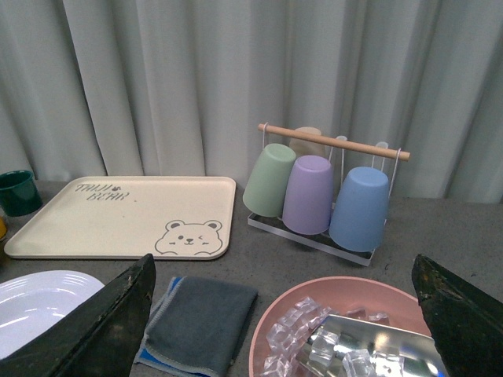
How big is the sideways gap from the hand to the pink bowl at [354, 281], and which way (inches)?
4.1 in to the right.

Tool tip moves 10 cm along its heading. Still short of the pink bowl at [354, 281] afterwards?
Yes.

